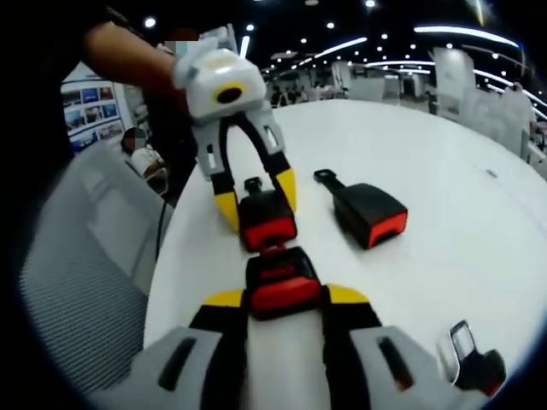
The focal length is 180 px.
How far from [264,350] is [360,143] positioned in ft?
1.307

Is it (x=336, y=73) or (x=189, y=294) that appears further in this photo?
(x=336, y=73)

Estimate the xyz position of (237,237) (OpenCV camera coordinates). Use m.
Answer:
(-0.046, 0.030, 0.190)

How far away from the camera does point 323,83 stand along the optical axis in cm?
452.7

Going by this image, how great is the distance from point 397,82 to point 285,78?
3455mm

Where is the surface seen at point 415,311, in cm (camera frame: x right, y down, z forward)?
(9.7, 7.3, 8.5)

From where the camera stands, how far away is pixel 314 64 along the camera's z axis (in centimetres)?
420.7

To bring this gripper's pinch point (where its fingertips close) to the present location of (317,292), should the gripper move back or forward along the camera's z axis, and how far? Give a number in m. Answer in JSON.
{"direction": "back", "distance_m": 0.019}

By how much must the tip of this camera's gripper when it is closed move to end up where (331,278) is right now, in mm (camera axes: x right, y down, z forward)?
(36, -8, 4)

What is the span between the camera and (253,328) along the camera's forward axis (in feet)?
0.352

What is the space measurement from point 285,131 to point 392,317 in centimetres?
56.3

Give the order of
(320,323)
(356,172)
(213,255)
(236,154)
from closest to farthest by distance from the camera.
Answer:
1. (320,323)
2. (213,255)
3. (356,172)
4. (236,154)

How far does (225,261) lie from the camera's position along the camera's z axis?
16.4 cm

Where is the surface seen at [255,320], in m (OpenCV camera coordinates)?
(-0.018, 0.081, 0.112)

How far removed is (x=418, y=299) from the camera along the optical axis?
0.092 meters

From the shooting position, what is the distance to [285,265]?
0.384 ft

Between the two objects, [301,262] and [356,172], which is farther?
[356,172]

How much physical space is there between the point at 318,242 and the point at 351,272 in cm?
4.4

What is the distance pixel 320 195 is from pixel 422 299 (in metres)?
0.166

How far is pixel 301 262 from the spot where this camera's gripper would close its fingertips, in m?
0.029

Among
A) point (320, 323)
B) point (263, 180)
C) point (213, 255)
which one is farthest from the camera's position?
point (263, 180)

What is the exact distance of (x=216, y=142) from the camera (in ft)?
0.562

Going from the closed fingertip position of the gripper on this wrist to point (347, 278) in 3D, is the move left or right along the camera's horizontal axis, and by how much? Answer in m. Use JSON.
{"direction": "right", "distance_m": 0.049}

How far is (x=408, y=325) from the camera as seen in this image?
8.0 cm

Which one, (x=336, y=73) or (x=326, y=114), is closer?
(x=326, y=114)

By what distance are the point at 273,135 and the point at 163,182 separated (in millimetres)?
1484

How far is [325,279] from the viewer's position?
130 mm
